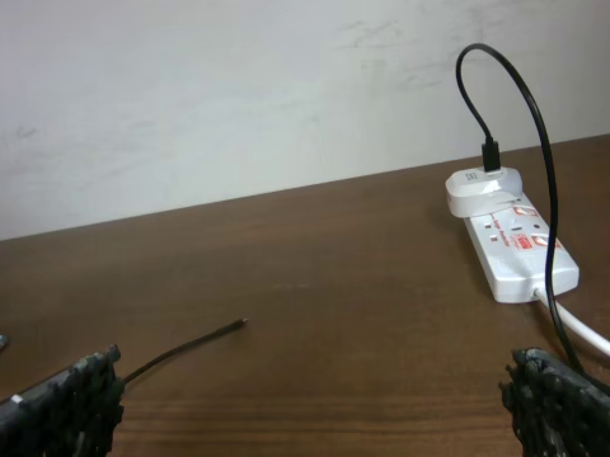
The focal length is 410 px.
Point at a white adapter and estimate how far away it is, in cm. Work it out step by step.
Location: (486, 192)
Edge pixels: (447, 196), (521, 184)
Apparent size = √((521 − 447)² + (196 − 184)²) = 75 px
True size ≈ 7.1 cm
Distance from the camera = focal length × true size / apparent size = 410 × 7.1 / 75 = 38.8 cm
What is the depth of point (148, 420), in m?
0.314
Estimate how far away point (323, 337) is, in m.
0.350
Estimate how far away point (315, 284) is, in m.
0.415
